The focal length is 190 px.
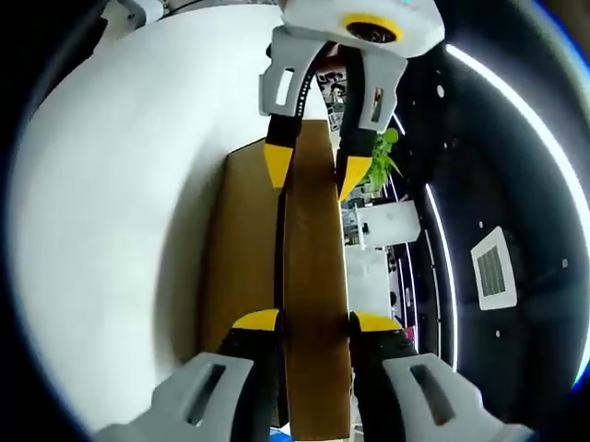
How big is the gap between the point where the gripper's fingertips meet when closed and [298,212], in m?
0.069

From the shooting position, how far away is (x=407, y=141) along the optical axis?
4.256 meters

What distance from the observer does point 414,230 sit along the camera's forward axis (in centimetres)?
496.5

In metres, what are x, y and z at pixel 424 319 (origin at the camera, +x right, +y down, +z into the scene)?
(3.377, 2.785, 4.414)

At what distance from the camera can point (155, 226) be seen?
132mm

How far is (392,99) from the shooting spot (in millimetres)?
129

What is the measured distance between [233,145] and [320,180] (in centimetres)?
18.1

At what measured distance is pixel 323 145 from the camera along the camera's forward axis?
0.187 m

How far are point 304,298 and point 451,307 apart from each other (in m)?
4.908

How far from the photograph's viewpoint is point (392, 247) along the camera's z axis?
524.9 cm

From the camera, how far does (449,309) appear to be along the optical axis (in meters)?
3.326

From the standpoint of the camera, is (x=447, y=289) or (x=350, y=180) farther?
(x=447, y=289)

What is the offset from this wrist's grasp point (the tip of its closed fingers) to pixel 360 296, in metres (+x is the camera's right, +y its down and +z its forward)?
(0.308, 0.380, 0.967)

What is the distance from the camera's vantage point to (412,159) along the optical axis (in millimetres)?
4166

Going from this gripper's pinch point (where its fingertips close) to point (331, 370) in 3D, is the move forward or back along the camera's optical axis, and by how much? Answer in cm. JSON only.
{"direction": "back", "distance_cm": 3.7}

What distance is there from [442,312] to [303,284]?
5.315 meters

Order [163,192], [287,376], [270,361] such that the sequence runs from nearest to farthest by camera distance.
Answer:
[270,361], [287,376], [163,192]

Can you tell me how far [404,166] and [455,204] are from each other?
2.150m

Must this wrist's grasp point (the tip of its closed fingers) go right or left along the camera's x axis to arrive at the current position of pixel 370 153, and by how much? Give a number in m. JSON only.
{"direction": "right", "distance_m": 0.042}

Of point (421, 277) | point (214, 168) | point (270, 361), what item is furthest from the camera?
point (421, 277)

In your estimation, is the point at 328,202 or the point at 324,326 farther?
the point at 328,202

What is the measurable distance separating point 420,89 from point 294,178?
4618 mm

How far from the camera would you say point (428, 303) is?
4.303m

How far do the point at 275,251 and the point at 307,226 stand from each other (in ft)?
0.105

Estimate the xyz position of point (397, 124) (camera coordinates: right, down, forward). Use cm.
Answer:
(243.0, -271.3, 438.1)

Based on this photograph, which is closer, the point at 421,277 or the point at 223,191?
the point at 223,191

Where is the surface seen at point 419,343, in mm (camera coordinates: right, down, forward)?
(3228, 3439, 4160)
